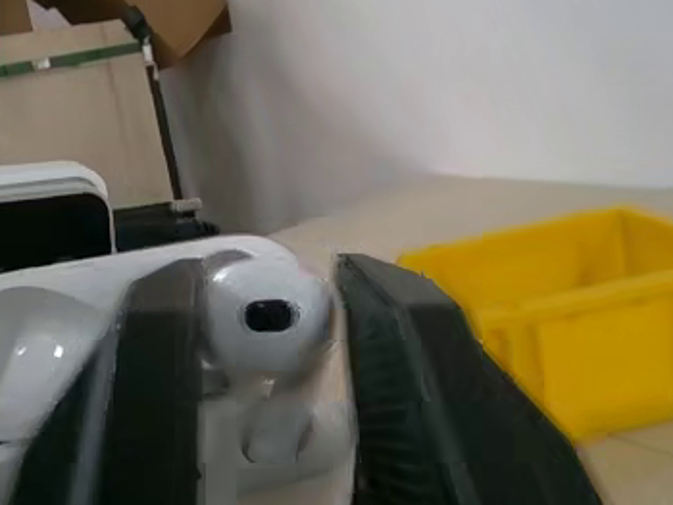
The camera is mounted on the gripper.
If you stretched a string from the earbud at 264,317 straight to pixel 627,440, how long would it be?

34.0 cm

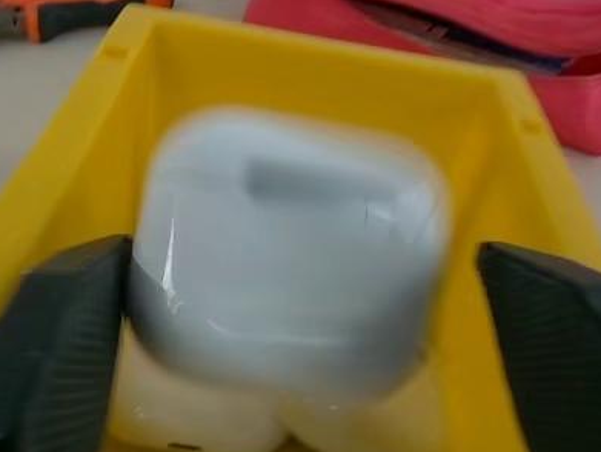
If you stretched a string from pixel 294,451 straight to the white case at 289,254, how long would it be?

9.5 cm

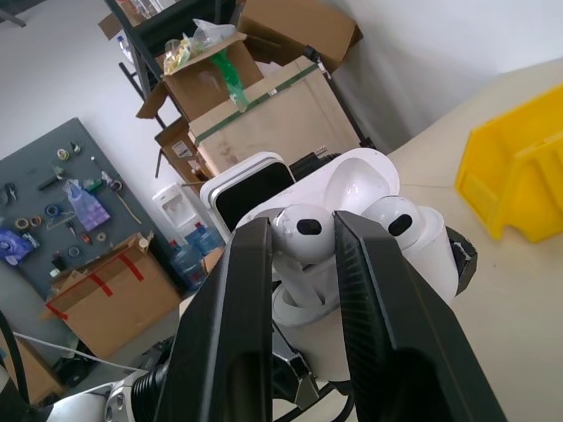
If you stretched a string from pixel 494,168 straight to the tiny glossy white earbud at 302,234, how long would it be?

39.0 cm

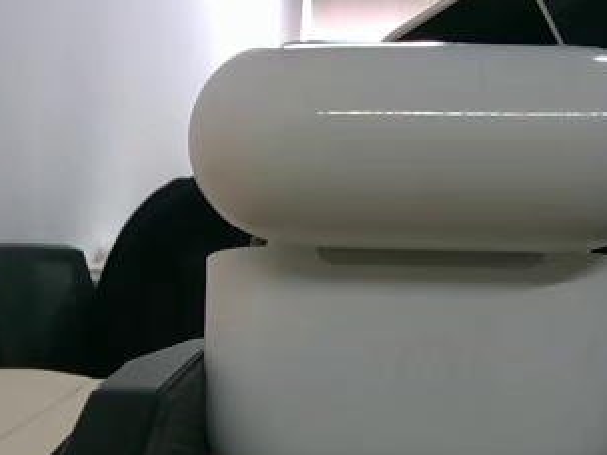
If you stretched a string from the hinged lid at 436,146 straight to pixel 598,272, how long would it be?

2.4 cm

